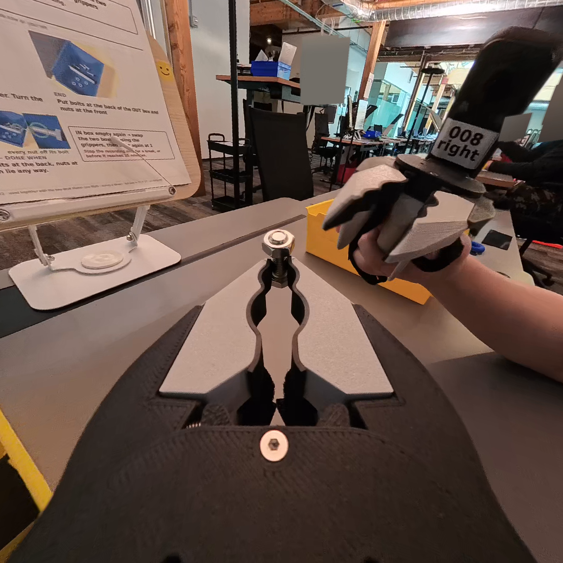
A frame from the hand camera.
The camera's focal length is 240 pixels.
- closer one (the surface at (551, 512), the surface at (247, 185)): The surface at (551, 512).
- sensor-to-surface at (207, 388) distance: 7 cm.
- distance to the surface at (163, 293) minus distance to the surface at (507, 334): 10 cm.
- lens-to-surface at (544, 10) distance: 369 cm.
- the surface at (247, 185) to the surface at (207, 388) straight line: 282 cm.
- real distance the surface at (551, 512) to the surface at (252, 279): 33 cm.
